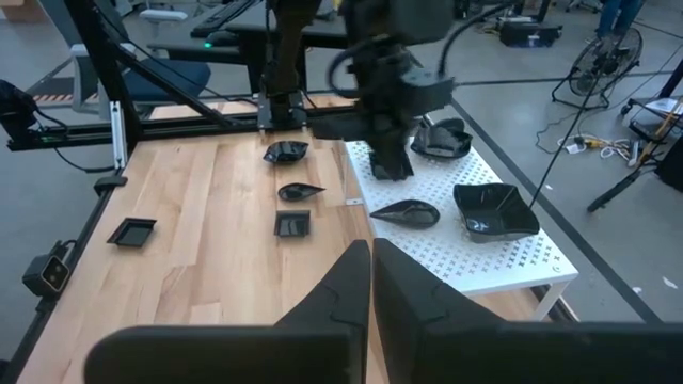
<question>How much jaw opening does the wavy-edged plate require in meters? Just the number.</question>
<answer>0.083</answer>
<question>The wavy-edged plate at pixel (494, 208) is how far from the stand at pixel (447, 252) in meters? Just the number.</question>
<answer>0.088</answer>
